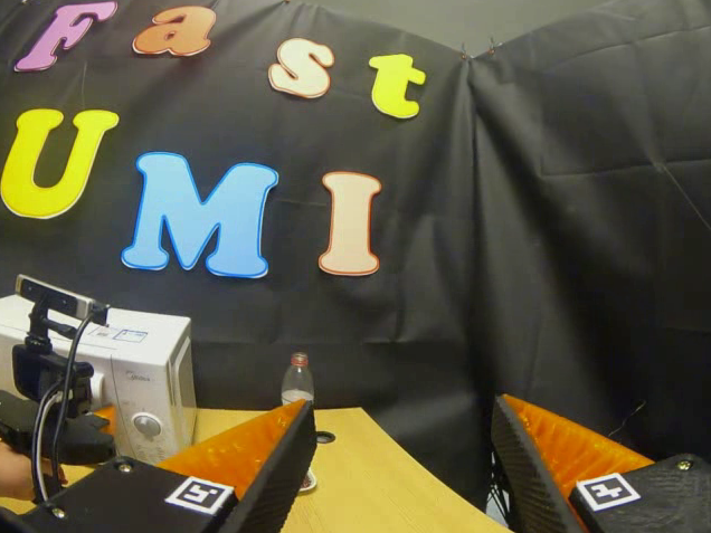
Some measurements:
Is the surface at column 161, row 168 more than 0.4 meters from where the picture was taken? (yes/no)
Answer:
Yes.
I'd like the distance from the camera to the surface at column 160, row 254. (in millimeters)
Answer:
About 728 millimeters.
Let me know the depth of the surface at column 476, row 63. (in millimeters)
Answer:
About 981 millimeters.
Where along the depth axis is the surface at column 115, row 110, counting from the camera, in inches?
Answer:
About 26.1 inches.
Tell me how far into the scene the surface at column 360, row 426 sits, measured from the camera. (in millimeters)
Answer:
About 743 millimeters.
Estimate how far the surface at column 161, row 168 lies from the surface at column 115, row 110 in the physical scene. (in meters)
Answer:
About 0.239 meters.
